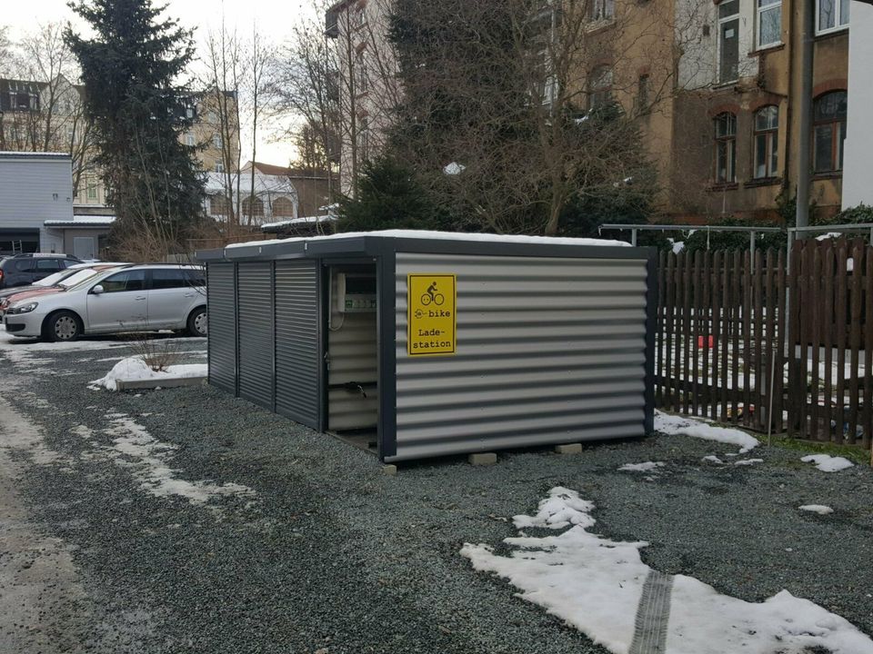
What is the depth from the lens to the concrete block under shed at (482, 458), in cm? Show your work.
Edges: (468, 460), (497, 458)
Real span across the line of sight ~ 25.7 cm
Span in the image = sqrt((497 - 468)**2 + (460 - 458)**2) = 29 px
Focal length ~ 880 px
Distance = focal length * real span / span in the image = 880 * 25.7 / 29 = 779.9 cm
